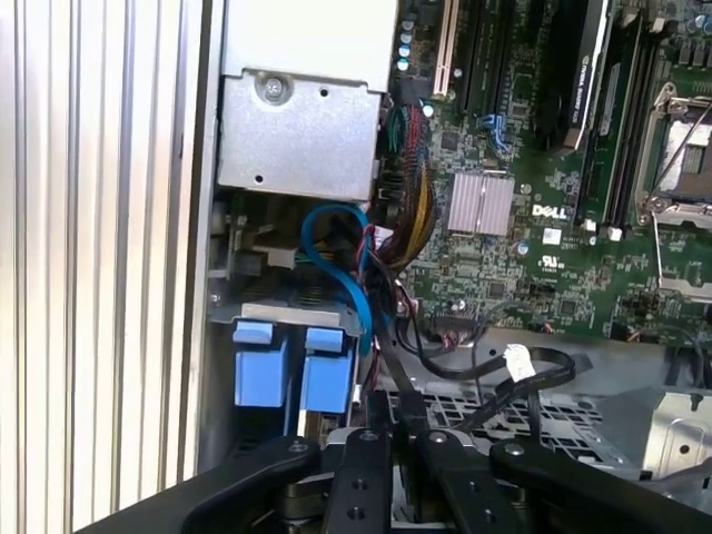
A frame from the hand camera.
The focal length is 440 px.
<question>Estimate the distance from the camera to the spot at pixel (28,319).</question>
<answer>35.3cm</answer>
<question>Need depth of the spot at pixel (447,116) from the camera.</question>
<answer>31.3cm</answer>
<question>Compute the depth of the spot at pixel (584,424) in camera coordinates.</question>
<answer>32.7cm</answer>
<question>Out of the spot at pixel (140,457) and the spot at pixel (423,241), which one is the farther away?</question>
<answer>The spot at pixel (140,457)</answer>
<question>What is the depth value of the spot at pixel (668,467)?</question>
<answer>27.1cm</answer>
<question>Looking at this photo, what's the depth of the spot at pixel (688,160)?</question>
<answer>32.1cm</answer>
